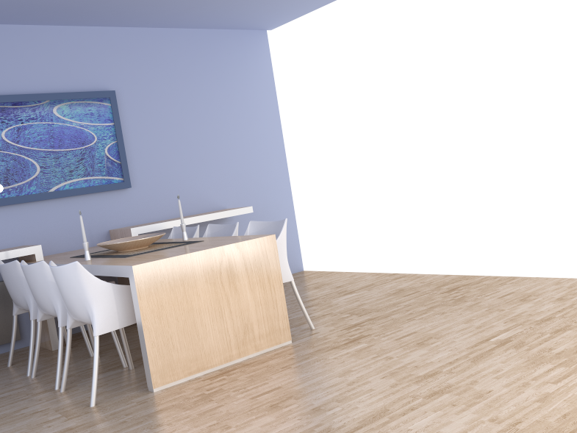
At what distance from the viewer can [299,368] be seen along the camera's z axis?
365 cm

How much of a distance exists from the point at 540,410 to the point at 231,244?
2.03 meters

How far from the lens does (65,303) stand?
3.75 meters

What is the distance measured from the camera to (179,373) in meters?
3.72

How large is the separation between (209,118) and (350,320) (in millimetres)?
2975

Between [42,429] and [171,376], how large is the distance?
2.39 feet

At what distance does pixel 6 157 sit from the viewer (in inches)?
211

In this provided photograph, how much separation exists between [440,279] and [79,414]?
3277 millimetres

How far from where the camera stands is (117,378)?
4011 mm

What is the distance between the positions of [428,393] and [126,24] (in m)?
4.58

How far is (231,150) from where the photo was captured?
6818 millimetres

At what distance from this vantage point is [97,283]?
361cm

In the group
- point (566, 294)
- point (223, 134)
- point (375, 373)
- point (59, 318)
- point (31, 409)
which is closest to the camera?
point (375, 373)

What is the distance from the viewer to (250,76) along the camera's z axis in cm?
701

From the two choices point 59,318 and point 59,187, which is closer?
point 59,318

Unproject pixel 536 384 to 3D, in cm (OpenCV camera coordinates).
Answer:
(109, 74, 288)

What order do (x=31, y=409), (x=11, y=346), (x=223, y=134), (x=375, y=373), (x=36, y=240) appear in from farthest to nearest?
(x=223, y=134) → (x=36, y=240) → (x=11, y=346) → (x=31, y=409) → (x=375, y=373)

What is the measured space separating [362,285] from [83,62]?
3.22 metres

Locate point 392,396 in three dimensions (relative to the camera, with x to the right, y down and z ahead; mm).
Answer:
(476, 827, 2995)

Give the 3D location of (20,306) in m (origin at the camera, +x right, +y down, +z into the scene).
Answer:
(-1.92, 0.65, 4.64)

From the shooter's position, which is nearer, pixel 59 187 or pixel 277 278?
pixel 277 278

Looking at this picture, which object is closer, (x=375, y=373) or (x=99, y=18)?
(x=375, y=373)

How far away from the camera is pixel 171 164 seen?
6.37 m
